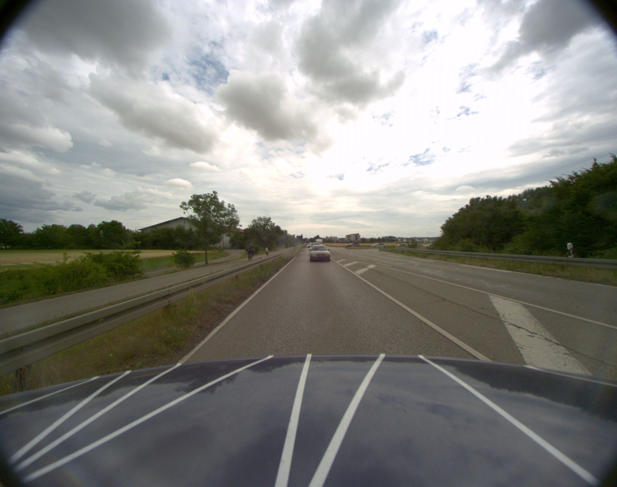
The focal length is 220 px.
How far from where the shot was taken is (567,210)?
13.8 metres

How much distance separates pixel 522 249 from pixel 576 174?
6032 mm

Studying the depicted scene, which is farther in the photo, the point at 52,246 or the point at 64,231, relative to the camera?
the point at 64,231

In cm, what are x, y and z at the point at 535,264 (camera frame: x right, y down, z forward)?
(1011, 82, 969)

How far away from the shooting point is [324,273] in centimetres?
1188

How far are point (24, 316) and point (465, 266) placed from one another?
60.9 ft

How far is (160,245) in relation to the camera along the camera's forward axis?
56.6 m

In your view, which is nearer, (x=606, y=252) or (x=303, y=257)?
(x=606, y=252)

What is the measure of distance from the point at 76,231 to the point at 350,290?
77.7 metres

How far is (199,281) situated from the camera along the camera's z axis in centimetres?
1059

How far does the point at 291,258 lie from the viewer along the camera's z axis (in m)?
21.7

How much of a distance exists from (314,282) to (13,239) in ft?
285

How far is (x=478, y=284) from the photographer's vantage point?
7.80 meters

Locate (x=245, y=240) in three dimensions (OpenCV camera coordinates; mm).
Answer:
(-20876, -1726, 70541)

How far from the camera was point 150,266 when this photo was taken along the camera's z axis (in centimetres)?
2121

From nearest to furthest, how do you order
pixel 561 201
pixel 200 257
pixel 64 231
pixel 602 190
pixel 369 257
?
pixel 602 190
pixel 561 201
pixel 369 257
pixel 200 257
pixel 64 231

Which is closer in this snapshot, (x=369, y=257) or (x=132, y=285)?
(x=132, y=285)

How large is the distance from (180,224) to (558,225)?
213 feet

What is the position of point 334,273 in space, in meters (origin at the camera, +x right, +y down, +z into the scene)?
(1.32, 1.50, 11.60)

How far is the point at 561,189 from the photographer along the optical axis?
14.4 metres

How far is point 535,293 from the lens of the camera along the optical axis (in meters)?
6.44

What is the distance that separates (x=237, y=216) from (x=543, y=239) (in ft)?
79.5

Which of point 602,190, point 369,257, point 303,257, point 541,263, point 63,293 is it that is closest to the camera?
point 63,293
